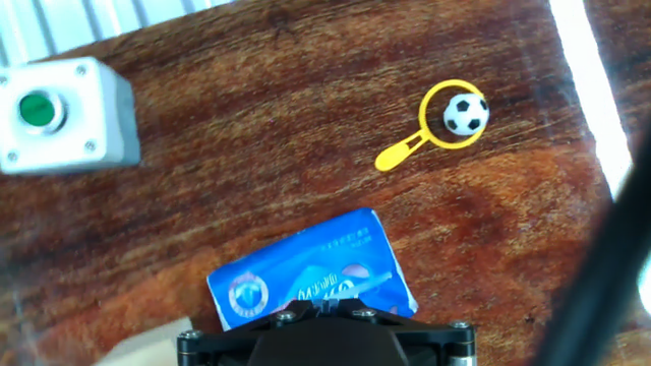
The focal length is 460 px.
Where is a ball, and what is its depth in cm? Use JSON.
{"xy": [468, 115], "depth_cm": 37.9}
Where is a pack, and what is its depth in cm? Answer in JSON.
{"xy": [304, 275], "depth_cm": 35.3}
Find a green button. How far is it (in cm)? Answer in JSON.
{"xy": [36, 109], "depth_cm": 31.1}
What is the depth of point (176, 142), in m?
0.397
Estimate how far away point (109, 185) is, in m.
0.393
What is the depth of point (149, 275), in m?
0.394
